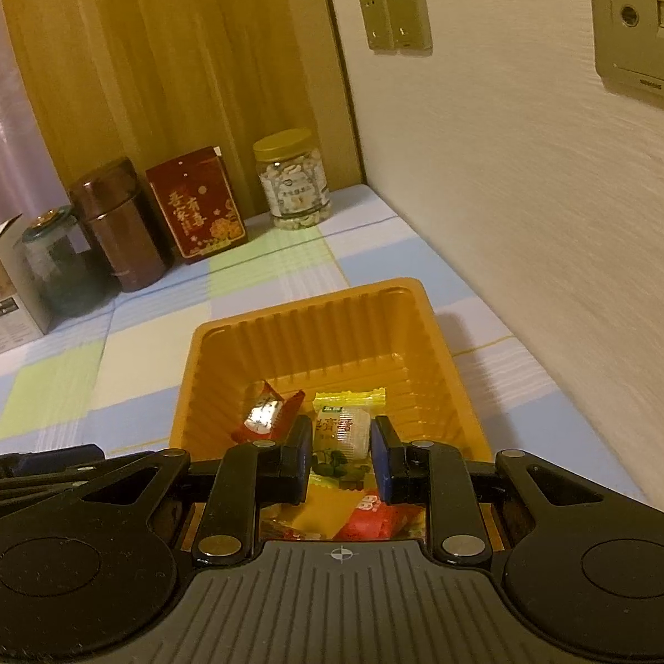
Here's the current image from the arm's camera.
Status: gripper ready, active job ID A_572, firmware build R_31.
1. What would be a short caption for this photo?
Gripper reaching for a wrapped snack
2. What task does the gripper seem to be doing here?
It seems to be picking up or putting down a small wrapped item in a bin.
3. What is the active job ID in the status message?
The active job ID is A_572.
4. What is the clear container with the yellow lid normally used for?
It is normally used for storing food such as nuts or snacks.
